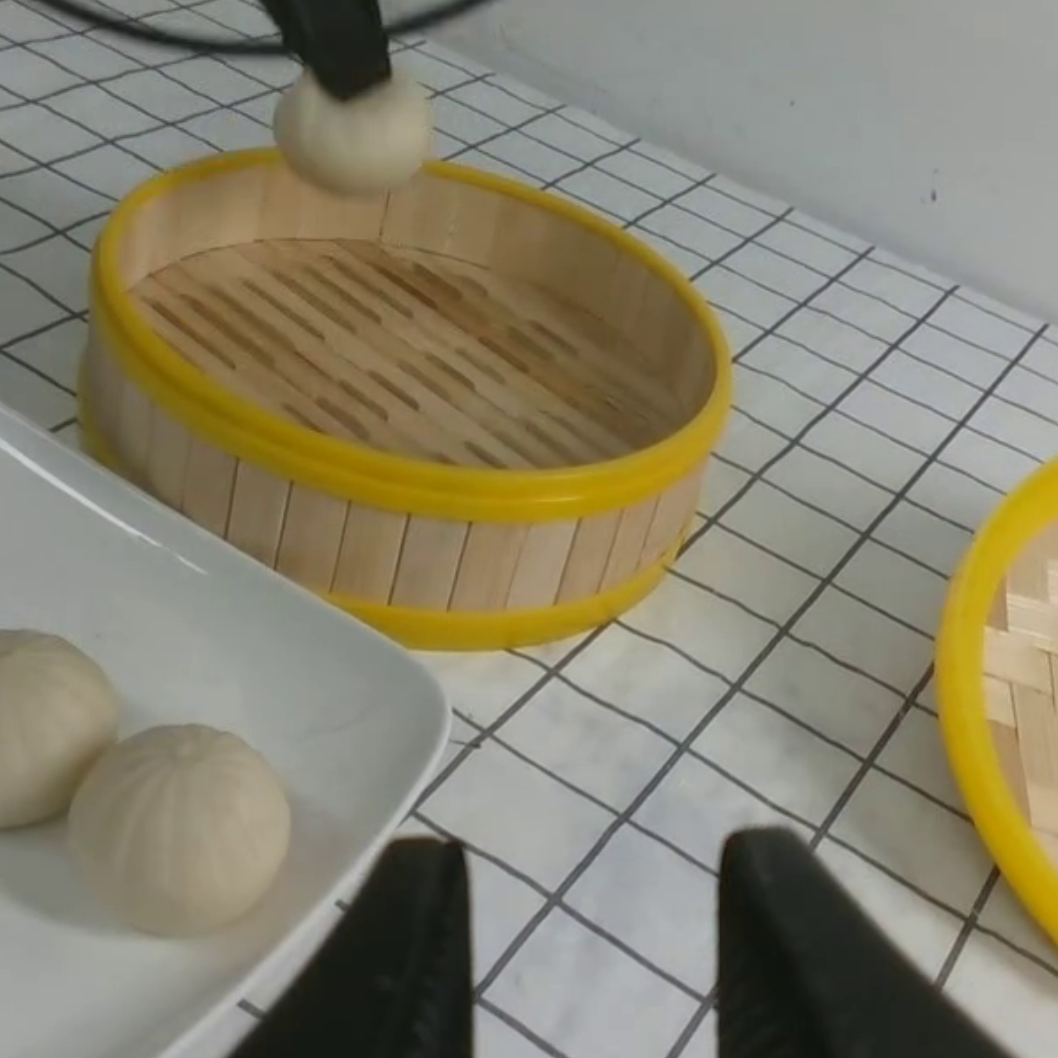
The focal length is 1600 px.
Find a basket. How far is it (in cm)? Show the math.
Pixel: (410, 371)
Endpoints: (117, 210), (683, 535)
Size in the image = sqrt((683 - 117)**2 + (535 - 210)**2) = 653 px
Actual size ~ 22.4 cm
Distance from the camera = focal length * actual size / size in the image = 1600 * 22.4 / 653 = 54.9 cm
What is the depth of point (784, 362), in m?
0.710
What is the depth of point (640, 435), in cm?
57.3
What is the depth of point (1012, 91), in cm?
77.2
